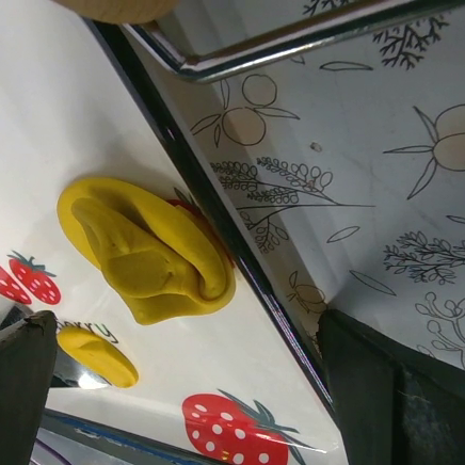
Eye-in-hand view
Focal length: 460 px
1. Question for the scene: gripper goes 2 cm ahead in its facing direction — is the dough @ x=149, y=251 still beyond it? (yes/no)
No.
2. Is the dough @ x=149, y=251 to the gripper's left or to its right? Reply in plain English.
Relative to the gripper, the dough @ x=149, y=251 is on the left.
